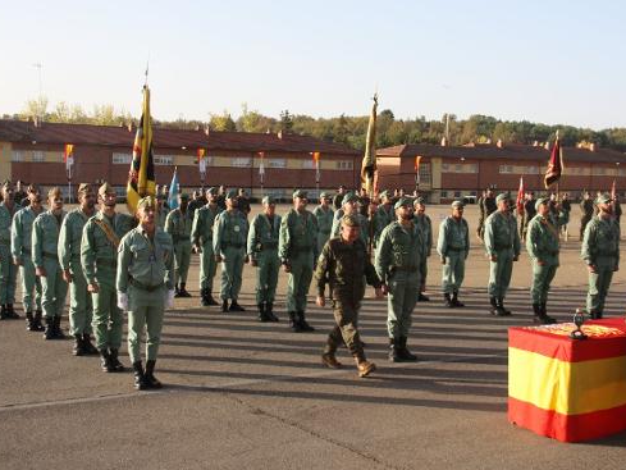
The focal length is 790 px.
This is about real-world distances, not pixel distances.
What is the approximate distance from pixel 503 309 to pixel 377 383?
596 centimetres

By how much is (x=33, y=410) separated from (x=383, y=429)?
3407mm

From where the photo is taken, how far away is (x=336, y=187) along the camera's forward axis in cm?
7274

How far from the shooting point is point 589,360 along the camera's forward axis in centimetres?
703

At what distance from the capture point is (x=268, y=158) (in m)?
69.4

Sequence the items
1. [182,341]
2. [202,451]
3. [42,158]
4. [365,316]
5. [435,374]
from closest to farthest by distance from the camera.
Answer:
[202,451] < [435,374] < [182,341] < [365,316] < [42,158]

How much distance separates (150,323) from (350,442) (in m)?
2.94

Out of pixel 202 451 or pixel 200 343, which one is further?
pixel 200 343

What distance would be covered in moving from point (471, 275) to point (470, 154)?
197ft

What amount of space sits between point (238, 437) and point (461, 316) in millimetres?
7699

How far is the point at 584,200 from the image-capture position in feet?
102

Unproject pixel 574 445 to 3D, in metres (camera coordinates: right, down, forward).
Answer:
(2.30, 1.84, 6.96)

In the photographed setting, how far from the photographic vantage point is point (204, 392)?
863 cm

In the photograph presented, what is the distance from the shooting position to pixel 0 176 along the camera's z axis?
196 feet

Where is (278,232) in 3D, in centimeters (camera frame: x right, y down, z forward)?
(-62, -5, 1416)

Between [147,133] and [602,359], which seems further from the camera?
[147,133]

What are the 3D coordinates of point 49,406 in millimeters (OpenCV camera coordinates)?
(-2621, 1705, 7929)

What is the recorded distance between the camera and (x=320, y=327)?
12.7m

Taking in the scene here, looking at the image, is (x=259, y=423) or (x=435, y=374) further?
(x=435, y=374)

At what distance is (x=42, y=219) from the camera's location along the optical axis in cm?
1141

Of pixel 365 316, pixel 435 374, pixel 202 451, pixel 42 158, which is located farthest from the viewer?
pixel 42 158

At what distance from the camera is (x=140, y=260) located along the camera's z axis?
8755mm

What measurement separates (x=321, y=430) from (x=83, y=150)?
189ft
